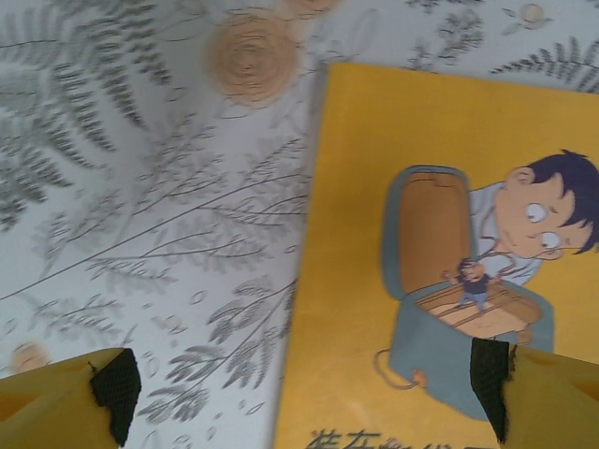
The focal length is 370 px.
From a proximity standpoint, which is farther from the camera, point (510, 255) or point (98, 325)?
point (98, 325)

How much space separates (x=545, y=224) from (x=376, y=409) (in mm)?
98

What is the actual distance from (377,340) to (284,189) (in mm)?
73

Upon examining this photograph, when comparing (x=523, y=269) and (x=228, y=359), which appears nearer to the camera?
(x=523, y=269)

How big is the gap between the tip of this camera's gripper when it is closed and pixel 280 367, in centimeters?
7.5

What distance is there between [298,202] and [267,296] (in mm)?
44

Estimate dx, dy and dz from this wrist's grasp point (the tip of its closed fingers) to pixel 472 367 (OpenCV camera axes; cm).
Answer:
(4.4, 0.2, 0.2)

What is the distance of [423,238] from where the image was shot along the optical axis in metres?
0.143

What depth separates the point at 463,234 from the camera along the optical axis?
5.54 inches

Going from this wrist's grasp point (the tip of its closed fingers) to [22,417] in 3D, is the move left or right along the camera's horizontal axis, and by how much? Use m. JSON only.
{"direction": "left", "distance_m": 0.048}

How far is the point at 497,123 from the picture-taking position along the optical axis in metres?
0.139

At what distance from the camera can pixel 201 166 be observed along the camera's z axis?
0.160 meters

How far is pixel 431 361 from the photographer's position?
0.470 feet

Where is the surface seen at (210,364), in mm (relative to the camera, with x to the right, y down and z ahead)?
(-42, 63, 164)

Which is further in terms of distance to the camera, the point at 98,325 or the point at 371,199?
the point at 98,325

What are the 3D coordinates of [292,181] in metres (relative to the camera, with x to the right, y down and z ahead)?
(-0.004, -0.018, 0.158)

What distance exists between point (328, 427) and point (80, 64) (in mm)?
189

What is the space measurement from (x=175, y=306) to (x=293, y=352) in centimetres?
5.7

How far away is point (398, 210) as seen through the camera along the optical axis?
0.472 feet

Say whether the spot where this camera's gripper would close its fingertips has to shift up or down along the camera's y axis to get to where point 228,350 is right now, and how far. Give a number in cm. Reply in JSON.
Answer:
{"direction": "down", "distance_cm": 2.1}

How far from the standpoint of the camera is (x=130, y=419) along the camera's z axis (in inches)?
3.59

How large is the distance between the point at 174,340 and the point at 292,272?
0.204 feet

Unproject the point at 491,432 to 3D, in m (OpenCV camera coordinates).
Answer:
(0.074, 0.082, 0.141)

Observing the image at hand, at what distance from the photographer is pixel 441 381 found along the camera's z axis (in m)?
0.143

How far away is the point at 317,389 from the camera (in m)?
0.148
